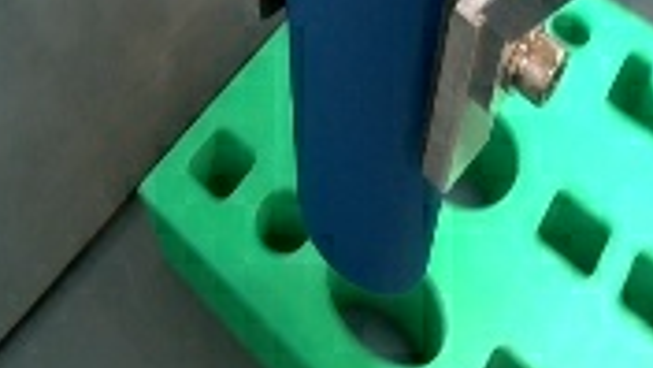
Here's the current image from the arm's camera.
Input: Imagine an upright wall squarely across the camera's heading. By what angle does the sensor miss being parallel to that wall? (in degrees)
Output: ~55°
